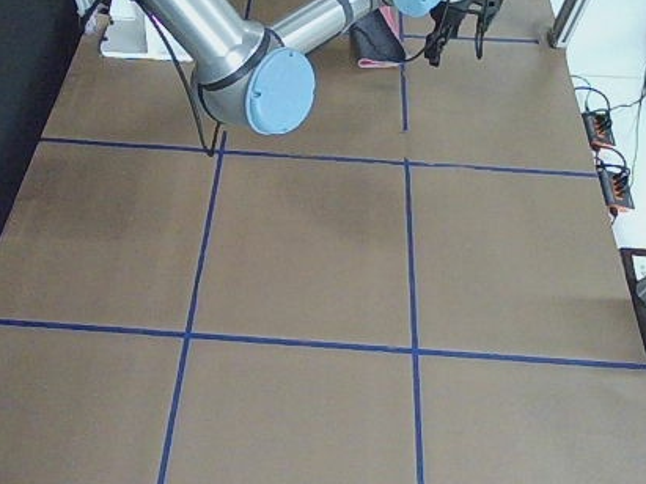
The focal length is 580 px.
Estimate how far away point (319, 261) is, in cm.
110.4
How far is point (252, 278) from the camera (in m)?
1.09
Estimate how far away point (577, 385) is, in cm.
97.4
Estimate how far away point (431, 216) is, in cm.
116.0
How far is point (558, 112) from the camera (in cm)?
132.1
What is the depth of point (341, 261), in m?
1.11
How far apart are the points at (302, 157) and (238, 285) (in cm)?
31.8
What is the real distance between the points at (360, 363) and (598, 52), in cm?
112.8
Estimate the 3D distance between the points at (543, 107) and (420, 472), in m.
0.84
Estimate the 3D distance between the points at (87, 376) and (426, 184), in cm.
73.9
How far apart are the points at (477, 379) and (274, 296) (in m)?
0.38
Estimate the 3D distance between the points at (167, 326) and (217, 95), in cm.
47.4
